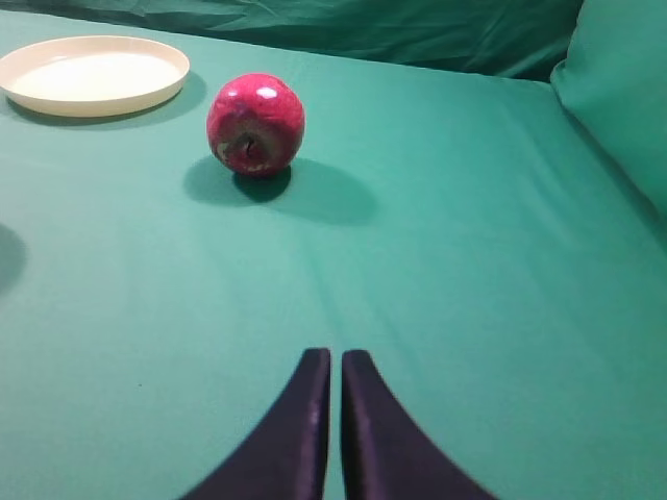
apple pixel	column 254, row 123
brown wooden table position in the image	Not in this picture
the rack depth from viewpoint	Not visible
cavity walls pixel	Not in the image
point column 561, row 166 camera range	571 millimeters
